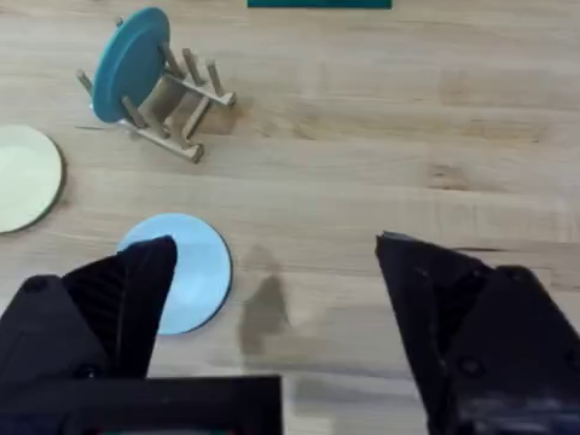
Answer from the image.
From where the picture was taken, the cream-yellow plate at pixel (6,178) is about 44.5 cm away.
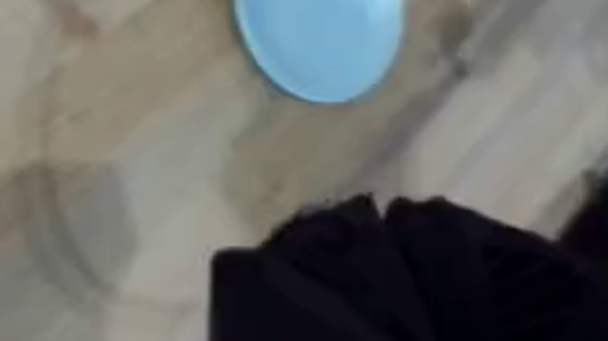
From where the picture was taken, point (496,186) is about 54.4 cm away.
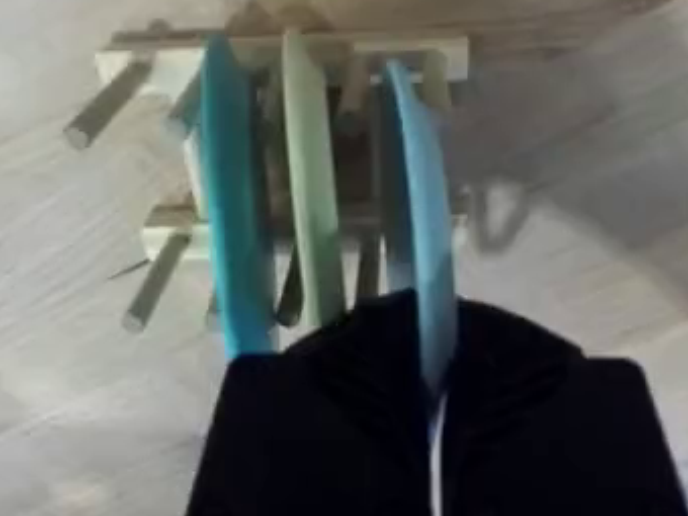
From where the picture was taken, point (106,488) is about 39.0 cm away.
